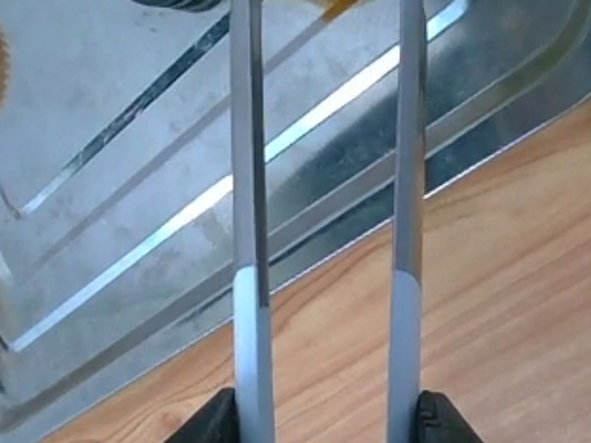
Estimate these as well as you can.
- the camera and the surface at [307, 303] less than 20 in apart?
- yes
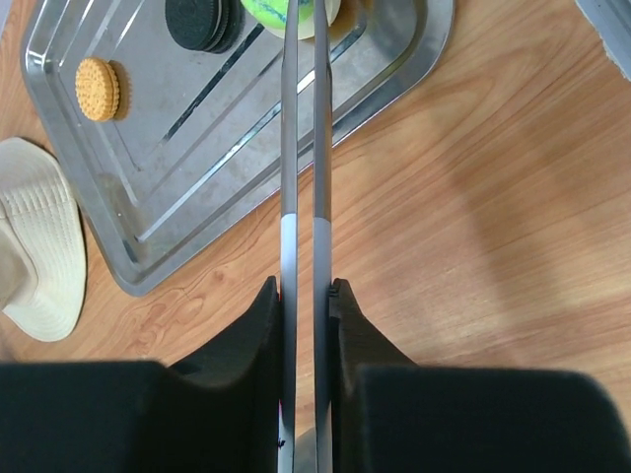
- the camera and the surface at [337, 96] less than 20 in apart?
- yes
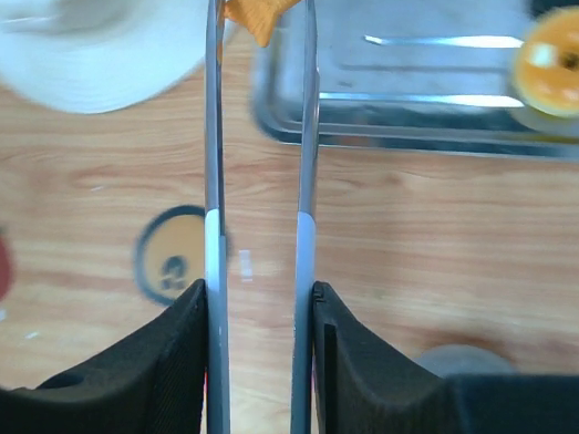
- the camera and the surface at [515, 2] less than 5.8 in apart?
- no
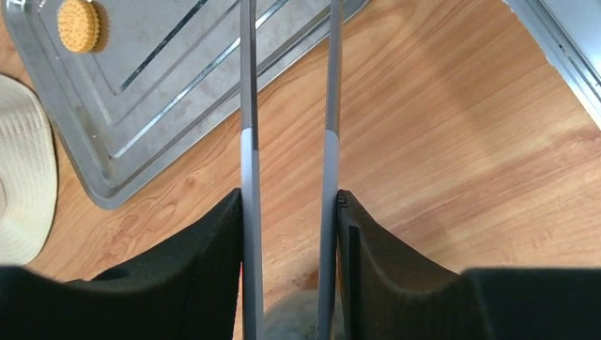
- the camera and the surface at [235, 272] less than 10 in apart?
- yes
